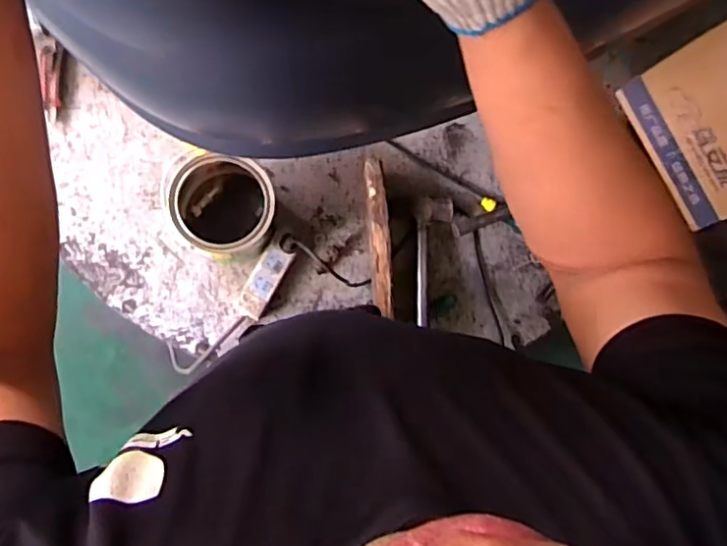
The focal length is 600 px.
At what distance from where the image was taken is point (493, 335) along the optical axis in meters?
1.105

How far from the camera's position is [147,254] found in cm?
105.0

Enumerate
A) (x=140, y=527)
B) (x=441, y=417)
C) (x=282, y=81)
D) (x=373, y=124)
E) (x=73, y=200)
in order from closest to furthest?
(x=140, y=527), (x=441, y=417), (x=282, y=81), (x=373, y=124), (x=73, y=200)

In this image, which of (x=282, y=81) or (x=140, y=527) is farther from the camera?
(x=282, y=81)

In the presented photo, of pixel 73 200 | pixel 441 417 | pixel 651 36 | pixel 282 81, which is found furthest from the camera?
pixel 651 36

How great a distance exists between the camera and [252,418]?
1.050 feet

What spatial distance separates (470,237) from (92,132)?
2.297 feet

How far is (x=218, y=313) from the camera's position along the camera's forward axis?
1054mm

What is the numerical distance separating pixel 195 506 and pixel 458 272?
0.883 m

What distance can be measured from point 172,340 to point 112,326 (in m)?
0.571

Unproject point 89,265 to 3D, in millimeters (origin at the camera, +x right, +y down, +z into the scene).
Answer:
(-472, -13, 1034)

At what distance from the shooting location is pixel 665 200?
16.00 inches

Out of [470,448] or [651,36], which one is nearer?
[470,448]

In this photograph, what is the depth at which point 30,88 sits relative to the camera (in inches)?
13.00

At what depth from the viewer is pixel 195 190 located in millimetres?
1037

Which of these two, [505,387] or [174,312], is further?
[174,312]

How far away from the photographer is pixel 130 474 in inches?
11.36

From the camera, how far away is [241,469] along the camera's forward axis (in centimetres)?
28.5

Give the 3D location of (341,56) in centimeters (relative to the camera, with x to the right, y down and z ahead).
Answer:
(-2.9, -28.7, 79.4)

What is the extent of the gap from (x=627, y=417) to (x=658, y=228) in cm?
16.1

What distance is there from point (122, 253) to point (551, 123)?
34.23 inches

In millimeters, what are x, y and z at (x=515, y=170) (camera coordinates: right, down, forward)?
(101, -68, 398)

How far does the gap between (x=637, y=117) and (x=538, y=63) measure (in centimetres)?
90.0
